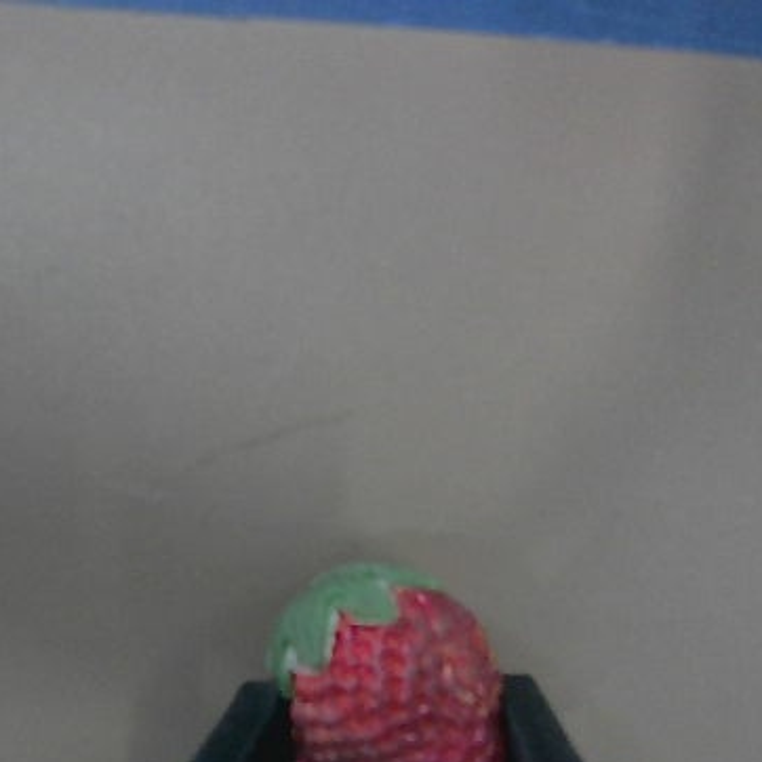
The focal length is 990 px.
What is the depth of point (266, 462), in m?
0.148
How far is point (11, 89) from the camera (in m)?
0.131
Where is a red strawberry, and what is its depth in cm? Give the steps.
Pixel: (384, 664)
Edges: (283, 689), (499, 689)
Apparent size = 499 - 283 = 216 px
Real size ≈ 3.0 cm
Depth = focal length · real size / apparent size = 990 · 3.0 / 216 = 13.8 cm
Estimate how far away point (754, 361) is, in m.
0.140
